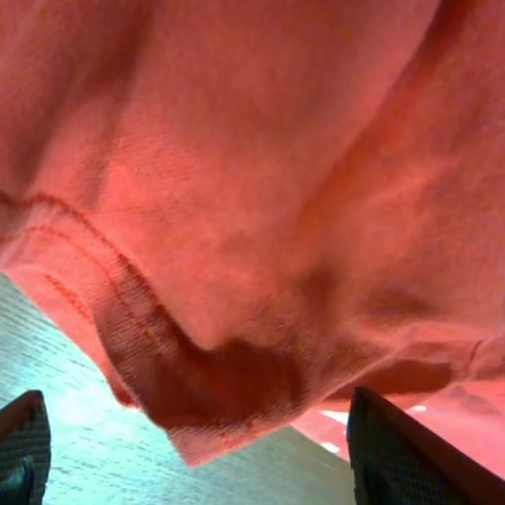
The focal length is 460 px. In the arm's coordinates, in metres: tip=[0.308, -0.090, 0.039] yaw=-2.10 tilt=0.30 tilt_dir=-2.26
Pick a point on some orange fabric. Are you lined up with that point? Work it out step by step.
Orange fabric: at (246, 174)
Where the gripper would land: (197, 414)
Error right in the image ≈ 0.008 m
Error up in the image ≈ 0.051 m
Image right, in the arm's axes = (cos(yaw), sin(yaw)) = (cos(-2.10), sin(-2.10)) = (-0.505, -0.863)
Image up, in the arm's axes = (-sin(yaw), cos(yaw)) = (0.863, -0.505)
Move = error right × image right + error up × image up = 0.008 × (-0.505, -0.863) + 0.051 × (0.863, -0.505) = (0.040, -0.033) m
Target = tip + move = (0.308, -0.090) + (0.040, -0.033) = (0.348, -0.123) m
Distance to move = √(0.040² + (-0.033)²) = 0.052 m
Lined up (within 0.02 m)? 0.052 ≥ 0.02, so no
